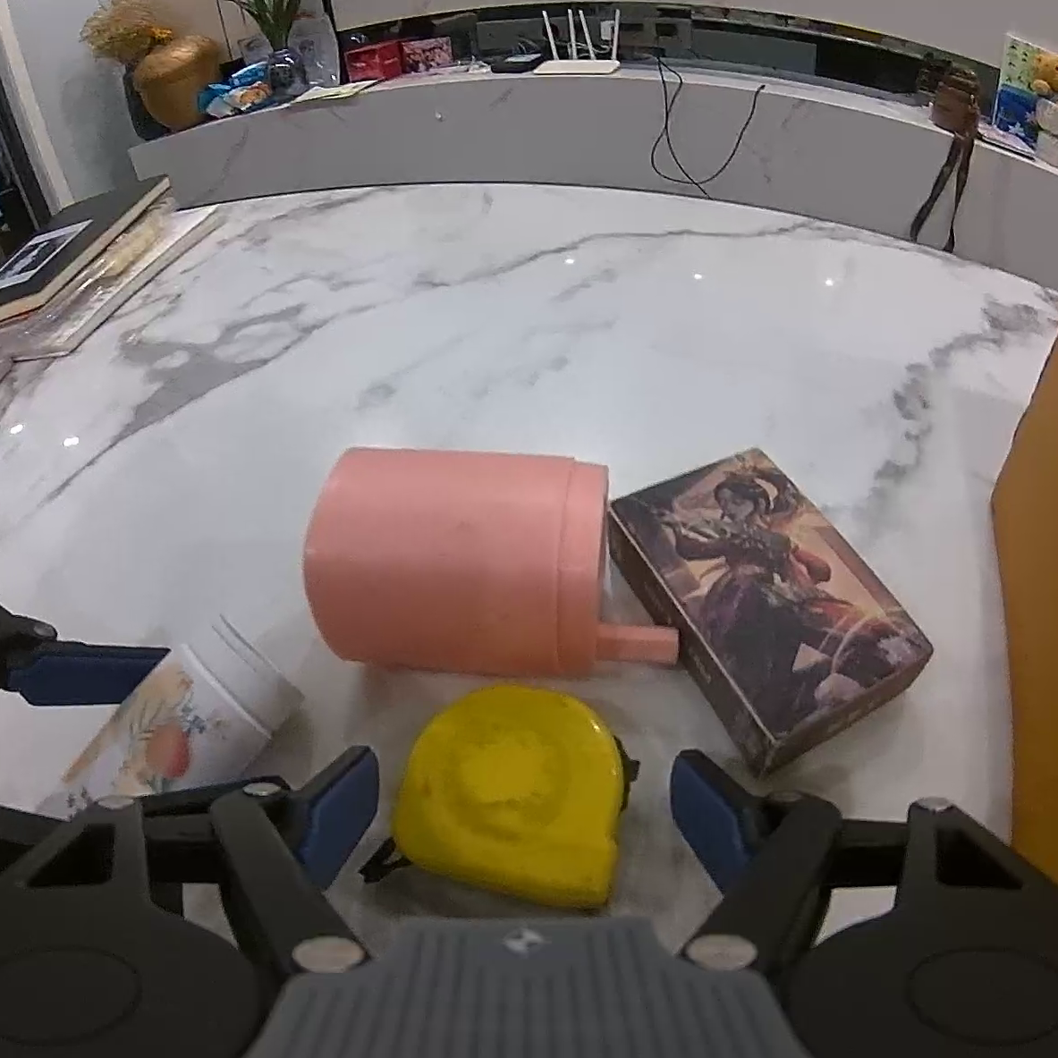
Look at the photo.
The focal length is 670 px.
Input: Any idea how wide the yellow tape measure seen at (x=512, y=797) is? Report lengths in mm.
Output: 51
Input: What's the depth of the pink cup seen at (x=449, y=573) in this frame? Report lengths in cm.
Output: 15
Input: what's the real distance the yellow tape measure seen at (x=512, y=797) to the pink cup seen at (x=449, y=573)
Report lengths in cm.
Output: 5
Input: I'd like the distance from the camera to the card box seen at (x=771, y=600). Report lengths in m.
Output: 0.17
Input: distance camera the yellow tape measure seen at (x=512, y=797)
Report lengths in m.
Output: 0.15
